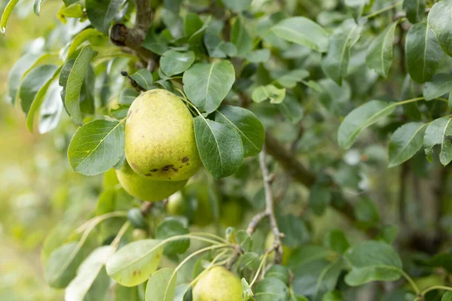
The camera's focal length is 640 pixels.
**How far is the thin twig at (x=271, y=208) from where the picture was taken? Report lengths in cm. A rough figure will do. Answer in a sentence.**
In camera coordinates, the thin twig at (x=271, y=208) has a depth of 70 centimetres.

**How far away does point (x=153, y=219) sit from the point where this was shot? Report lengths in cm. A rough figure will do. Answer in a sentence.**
The estimated depth of point (x=153, y=219) from the camera is 79 centimetres.

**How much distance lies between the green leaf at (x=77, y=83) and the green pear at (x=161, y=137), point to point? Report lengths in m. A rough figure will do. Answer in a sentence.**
distance from the green leaf at (x=77, y=83) to the green pear at (x=161, y=137) is roughly 0.10 metres

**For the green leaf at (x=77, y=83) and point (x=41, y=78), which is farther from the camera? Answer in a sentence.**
Between point (x=41, y=78) and the green leaf at (x=77, y=83), the one that lies farther from the camera is point (x=41, y=78).

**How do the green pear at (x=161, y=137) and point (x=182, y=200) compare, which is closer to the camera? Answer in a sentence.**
Measured from the camera, the closer of the green pear at (x=161, y=137) and point (x=182, y=200) is the green pear at (x=161, y=137).

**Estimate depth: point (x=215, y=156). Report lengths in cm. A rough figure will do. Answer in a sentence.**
Point (x=215, y=156) lies at roughly 55 centimetres from the camera.

